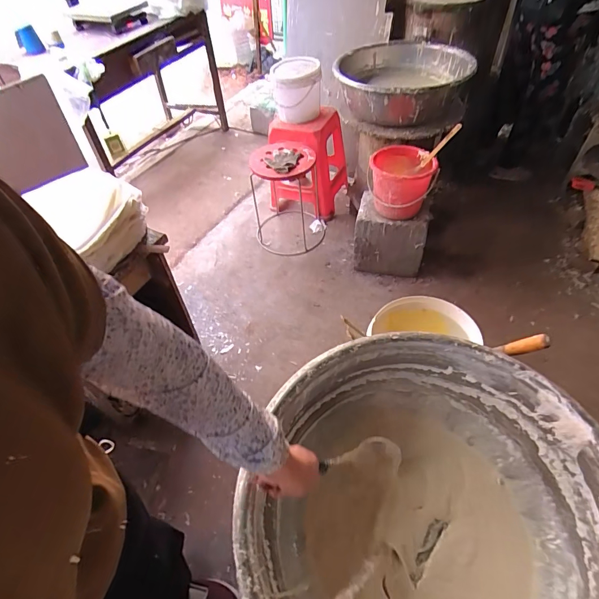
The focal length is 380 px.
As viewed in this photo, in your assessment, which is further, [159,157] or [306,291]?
[159,157]

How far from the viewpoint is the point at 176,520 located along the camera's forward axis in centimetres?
117.1

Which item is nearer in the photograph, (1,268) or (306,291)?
(1,268)

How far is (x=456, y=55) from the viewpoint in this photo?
1781mm

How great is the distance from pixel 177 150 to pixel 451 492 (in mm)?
2633

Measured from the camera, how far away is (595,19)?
1.74 metres

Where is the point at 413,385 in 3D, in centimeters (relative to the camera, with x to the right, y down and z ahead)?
(23.9, 18.0, 80.1)

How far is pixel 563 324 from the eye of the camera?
159.7 centimetres

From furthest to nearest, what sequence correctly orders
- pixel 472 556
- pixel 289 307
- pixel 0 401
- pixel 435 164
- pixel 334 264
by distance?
pixel 334 264, pixel 289 307, pixel 435 164, pixel 472 556, pixel 0 401

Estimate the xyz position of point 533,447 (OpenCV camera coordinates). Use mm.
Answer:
(431, 273, 705)

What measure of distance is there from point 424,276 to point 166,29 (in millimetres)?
1791

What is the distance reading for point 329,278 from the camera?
179.4 centimetres

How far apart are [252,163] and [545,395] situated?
1.46 metres

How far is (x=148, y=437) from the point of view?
4.413 ft

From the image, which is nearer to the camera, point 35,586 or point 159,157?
point 35,586

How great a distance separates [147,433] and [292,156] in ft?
4.04

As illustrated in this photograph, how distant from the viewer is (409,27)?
2.09 meters

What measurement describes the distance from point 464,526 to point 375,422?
23.7cm

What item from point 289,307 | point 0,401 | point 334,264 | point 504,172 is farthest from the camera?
point 504,172

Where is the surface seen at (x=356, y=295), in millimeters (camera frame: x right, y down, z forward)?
(250, -19, 1679)

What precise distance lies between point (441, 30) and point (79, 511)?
2.40 meters

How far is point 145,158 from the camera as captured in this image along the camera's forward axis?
96.18 inches

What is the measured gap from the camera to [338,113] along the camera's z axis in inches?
67.35
